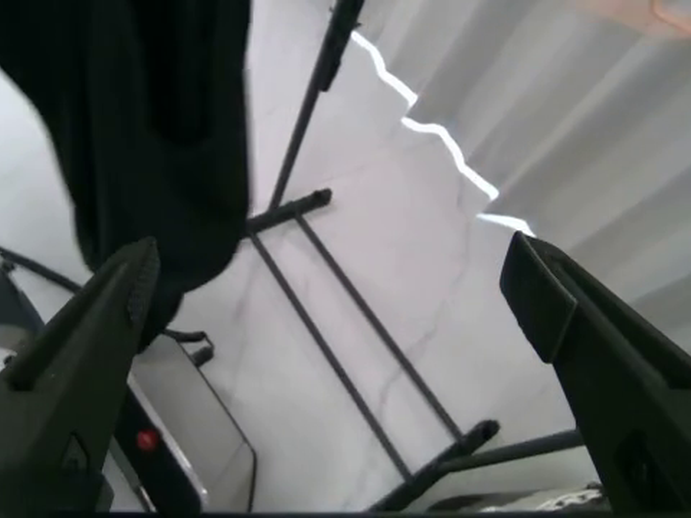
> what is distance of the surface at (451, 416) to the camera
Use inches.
44.9 in
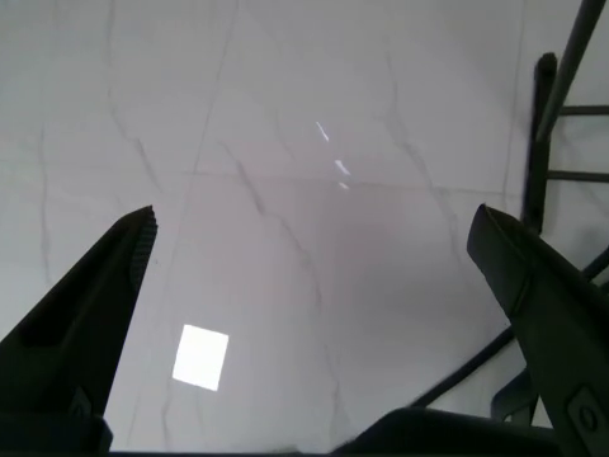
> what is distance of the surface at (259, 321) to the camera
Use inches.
39.4 in
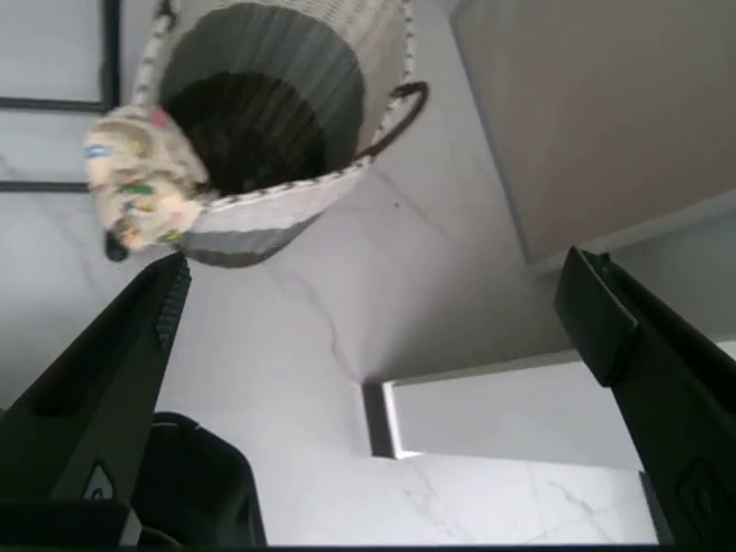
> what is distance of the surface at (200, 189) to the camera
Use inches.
21.9 in
